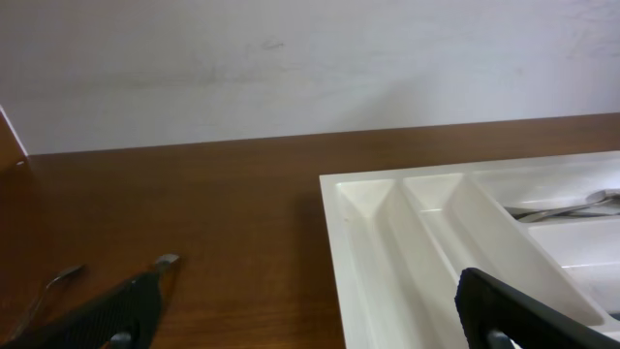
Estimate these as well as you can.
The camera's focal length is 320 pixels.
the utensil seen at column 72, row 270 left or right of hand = Left
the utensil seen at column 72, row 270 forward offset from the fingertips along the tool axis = 18cm
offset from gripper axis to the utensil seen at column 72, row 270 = Left 26cm, down 17cm
